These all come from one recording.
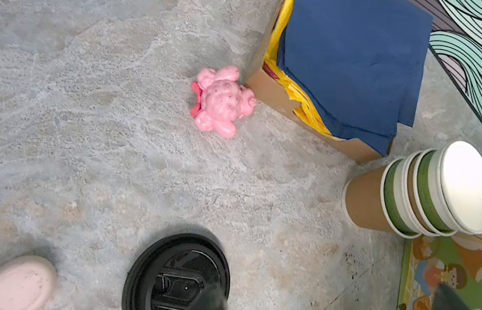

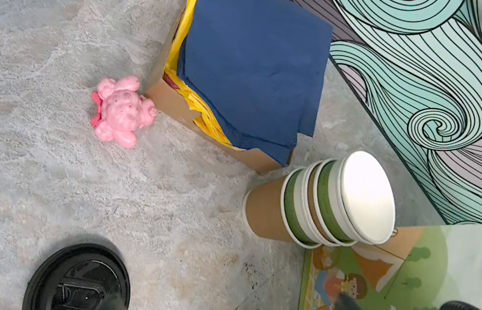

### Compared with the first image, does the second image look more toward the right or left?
right

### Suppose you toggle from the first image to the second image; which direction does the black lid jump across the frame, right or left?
left

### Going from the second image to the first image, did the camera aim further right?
no

